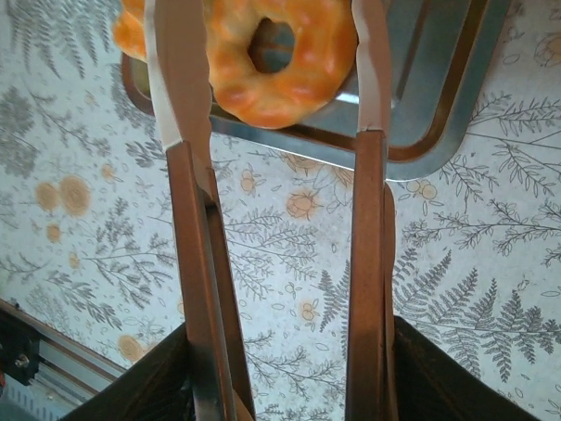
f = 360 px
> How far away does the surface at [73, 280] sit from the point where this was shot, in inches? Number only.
14.7
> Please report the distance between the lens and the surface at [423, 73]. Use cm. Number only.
21.6
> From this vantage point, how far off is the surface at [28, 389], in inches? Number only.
16.8
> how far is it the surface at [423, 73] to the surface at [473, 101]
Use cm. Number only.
3.4
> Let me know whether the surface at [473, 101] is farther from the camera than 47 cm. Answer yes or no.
No.
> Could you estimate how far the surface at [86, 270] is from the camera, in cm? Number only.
36.1
